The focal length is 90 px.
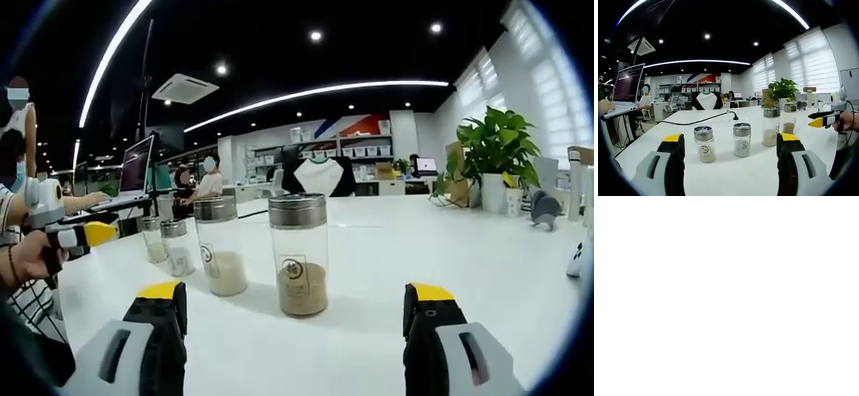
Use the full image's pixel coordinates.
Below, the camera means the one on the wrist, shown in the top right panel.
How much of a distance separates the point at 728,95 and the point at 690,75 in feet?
10.56

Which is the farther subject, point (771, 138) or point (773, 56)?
point (773, 56)

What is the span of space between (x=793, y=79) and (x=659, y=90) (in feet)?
22.57

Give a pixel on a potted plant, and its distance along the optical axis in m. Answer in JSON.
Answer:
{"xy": [783, 90], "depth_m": 0.802}

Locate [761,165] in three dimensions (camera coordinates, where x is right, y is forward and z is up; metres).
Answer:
(0.068, 0.141, -0.157)

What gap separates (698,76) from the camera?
5024 mm

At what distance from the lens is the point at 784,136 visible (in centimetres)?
8.6

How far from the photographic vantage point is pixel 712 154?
165 millimetres

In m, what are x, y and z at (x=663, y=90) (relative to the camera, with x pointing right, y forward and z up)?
(-4.309, 4.169, 0.413)

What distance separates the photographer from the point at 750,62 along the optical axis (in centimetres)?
428.3

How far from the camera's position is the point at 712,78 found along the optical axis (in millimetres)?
5244

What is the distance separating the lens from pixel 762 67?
355.0 centimetres

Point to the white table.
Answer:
(732, 171)

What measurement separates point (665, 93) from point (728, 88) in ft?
13.45

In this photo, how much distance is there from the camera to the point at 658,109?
7.446 feet

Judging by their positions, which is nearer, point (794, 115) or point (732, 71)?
point (794, 115)

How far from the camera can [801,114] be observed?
493 mm

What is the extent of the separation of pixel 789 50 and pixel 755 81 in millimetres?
2435

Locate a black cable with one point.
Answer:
[700,121]
